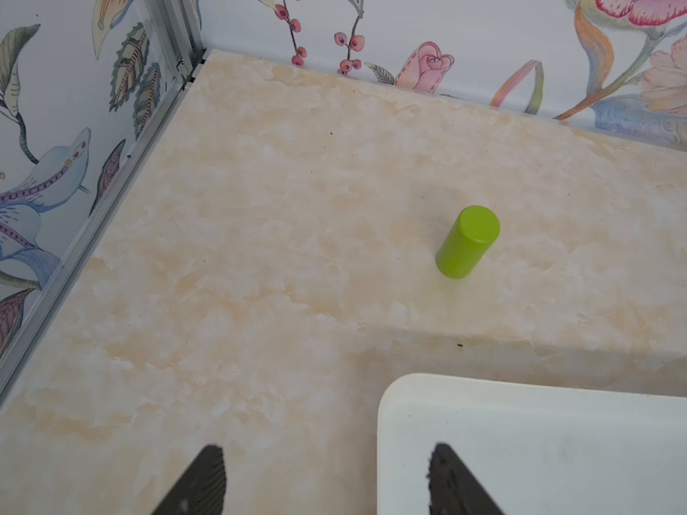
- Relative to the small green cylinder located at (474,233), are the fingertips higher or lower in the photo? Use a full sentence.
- The fingertips are lower in the photo.
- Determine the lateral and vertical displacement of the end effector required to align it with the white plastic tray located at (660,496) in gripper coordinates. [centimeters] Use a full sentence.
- The in-plane displacement from the gripper axis to the white plastic tray located at (660,496) amounts to 21.4 cm right and 15.3 cm down.
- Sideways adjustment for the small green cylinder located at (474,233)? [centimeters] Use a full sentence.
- The arm's lateral step to align the jaws with the small green cylinder located at (474,233) is 10.0 cm right.
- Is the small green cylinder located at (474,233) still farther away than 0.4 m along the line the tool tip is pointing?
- no
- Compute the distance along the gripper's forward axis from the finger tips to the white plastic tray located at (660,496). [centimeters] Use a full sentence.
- Measured along the approach axis, the fingertips are short of the white plastic tray located at (660,496) by 8.8 cm.
